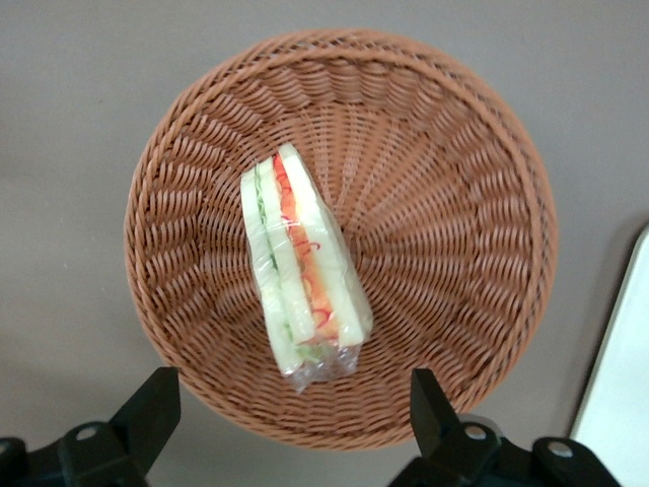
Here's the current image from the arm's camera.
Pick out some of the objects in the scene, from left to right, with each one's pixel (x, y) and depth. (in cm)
1. wrapped sandwich: [317, 312]; 20.6 cm
2. brown wicker basket: [441, 199]; 29.3 cm
3. white rectangular object: [613, 420]; 34.1 cm

